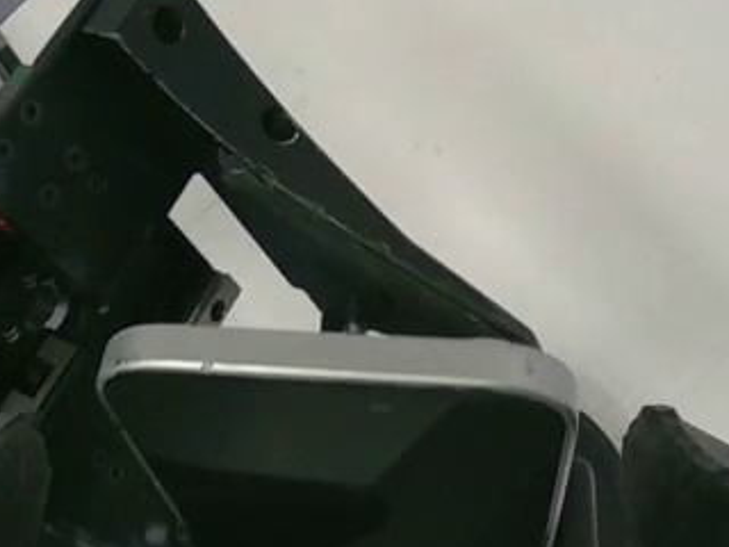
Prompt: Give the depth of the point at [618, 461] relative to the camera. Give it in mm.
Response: 392

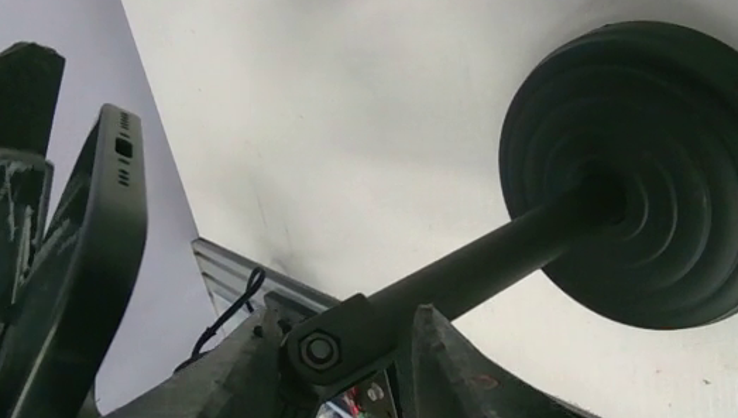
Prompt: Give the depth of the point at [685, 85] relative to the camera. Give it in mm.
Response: 187

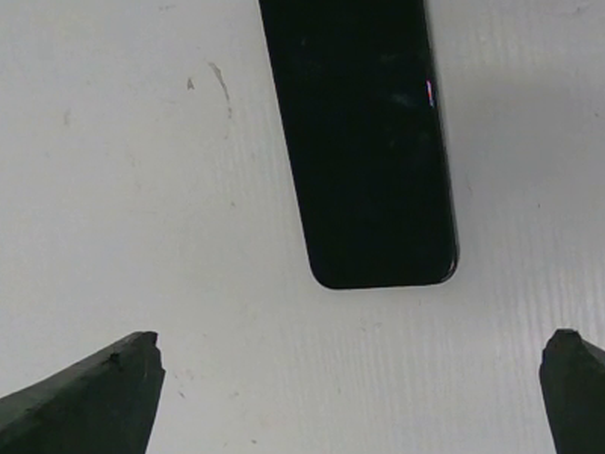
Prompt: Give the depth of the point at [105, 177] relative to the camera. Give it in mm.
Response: 357

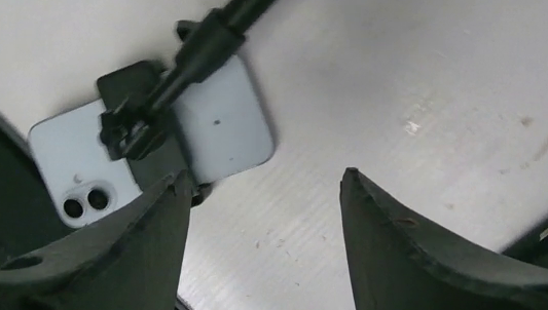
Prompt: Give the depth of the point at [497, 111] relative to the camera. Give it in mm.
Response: 242

